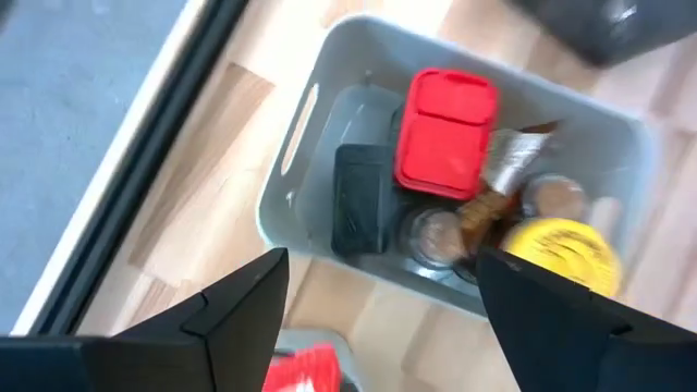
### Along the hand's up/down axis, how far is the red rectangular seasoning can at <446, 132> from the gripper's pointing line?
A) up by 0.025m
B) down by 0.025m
A

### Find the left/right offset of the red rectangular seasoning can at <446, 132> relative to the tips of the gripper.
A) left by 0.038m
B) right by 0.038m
B

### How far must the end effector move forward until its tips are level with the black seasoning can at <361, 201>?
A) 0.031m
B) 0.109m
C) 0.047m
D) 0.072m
D

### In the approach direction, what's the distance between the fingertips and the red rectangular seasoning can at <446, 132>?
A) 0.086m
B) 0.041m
A

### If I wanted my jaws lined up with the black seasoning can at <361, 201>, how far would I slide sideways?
left by 0.005m

